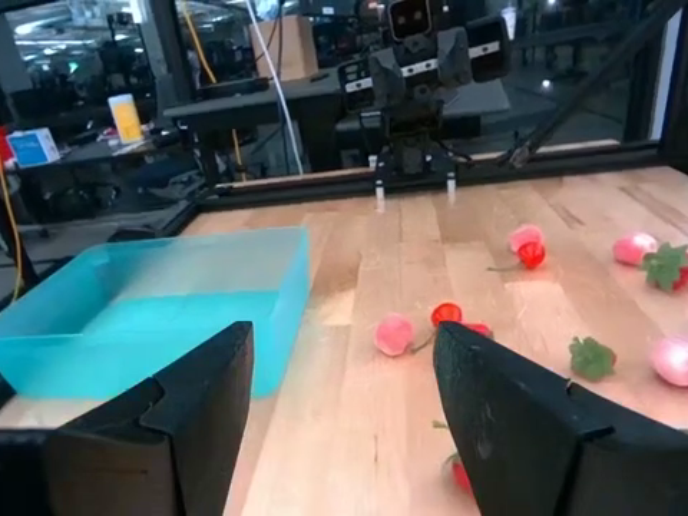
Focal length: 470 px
Operator: how much left or right till im lined up with the tupperware seen at <152, 310>
Roughly is fine.
Robot: The off-center distance of the tupperware seen at <152, 310> from the gripper centerline is 177 millimeters to the left.
Operator: Determine the axial distance between the fingertips and the tupperware seen at <152, 310>. Roughly is fine.
Robot: The fingertips would come level with the tupperware seen at <152, 310> after a forward move of 359 millimeters.
